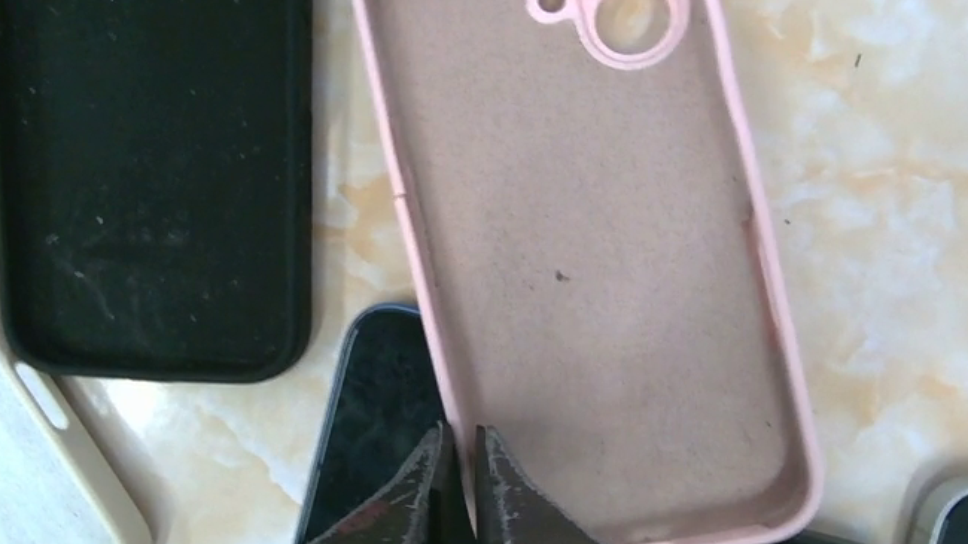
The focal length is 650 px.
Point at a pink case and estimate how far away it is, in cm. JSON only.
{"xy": [593, 240], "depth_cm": 15.3}
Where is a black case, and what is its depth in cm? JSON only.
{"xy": [149, 84], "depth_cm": 15.3}
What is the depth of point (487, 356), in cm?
15.7
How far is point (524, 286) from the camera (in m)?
0.155
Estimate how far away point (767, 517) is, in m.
0.156
